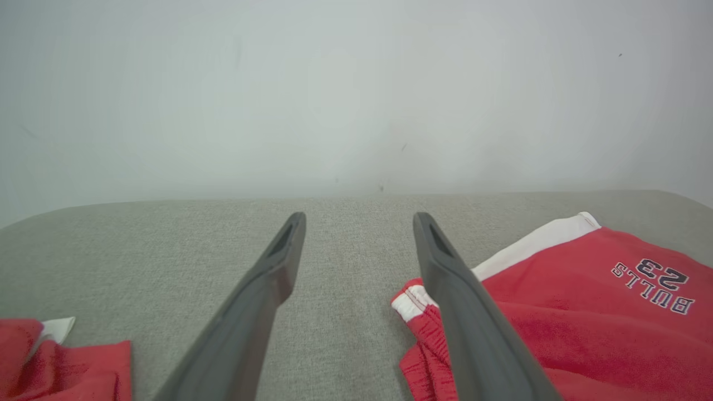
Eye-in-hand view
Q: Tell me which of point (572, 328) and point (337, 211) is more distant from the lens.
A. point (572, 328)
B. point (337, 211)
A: B
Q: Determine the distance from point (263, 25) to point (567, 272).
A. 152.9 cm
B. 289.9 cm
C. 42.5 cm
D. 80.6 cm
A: C
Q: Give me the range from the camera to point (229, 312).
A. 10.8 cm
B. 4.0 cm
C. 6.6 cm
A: C
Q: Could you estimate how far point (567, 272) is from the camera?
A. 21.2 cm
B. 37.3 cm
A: A
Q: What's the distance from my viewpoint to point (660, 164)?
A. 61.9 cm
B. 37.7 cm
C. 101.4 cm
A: A
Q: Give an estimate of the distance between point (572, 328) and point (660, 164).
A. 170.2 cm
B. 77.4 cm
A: B
